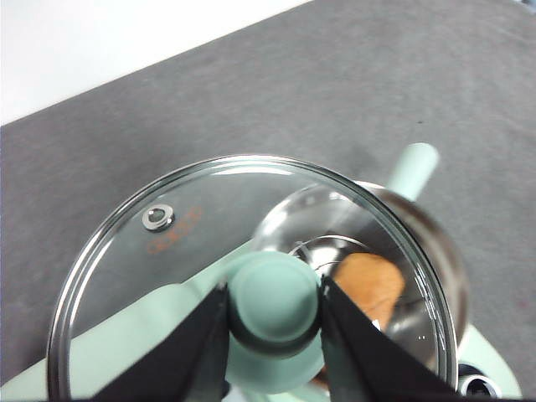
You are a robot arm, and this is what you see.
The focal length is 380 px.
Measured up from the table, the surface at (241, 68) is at 0.0 cm.
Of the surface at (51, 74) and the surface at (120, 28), the surface at (120, 28) is higher.
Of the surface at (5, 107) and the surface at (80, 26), the surface at (80, 26) is higher.
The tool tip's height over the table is 27.0 cm.
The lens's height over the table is 39.2 cm.
